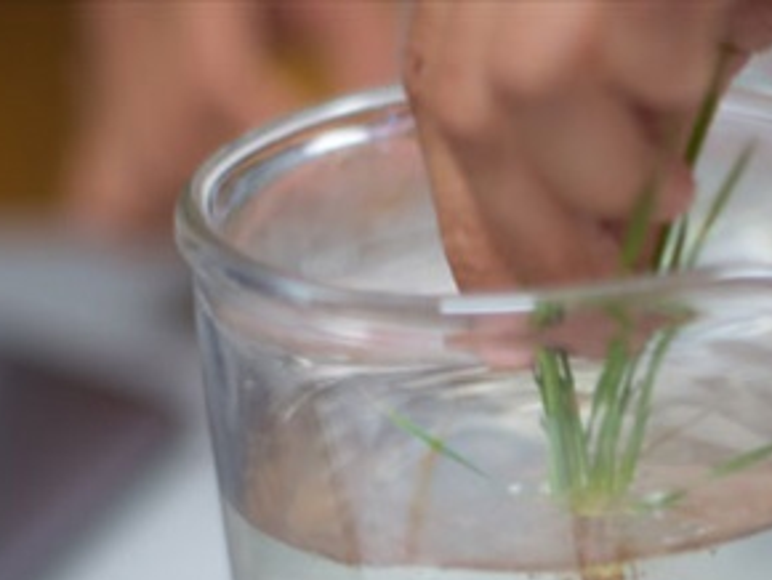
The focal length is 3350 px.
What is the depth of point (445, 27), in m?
0.502
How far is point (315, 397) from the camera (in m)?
0.515
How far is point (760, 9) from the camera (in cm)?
51.3
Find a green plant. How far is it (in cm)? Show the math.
Pixel: (626, 357)
Edges: (563, 501), (728, 59)
Apparent size = √((728 − 563)² + (501 − 59)²) = 472 px
Physical size ≈ 7.2 cm
Depth = focal length × physical size ÷ apparent size = 3350 × 7.2 ÷ 472 = 51.1 cm
